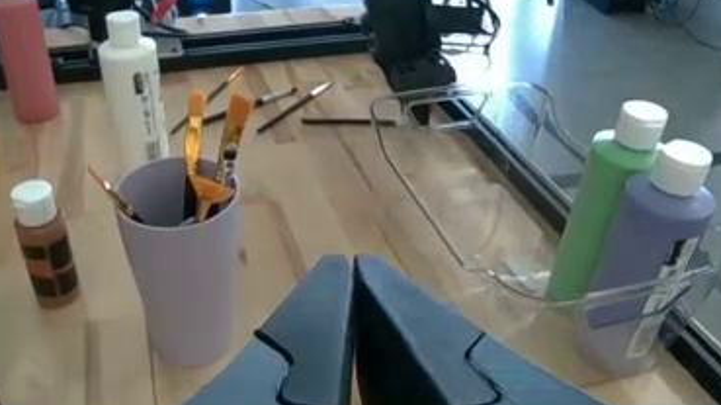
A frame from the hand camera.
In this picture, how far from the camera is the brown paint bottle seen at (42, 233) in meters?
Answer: It's 0.441 m away.
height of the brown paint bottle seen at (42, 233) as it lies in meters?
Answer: I'd say 0.099 m.
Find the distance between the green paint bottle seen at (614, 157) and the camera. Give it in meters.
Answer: It's roughly 0.403 m from the lens.
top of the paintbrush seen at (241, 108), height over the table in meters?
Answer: It reaches 0.169 m.
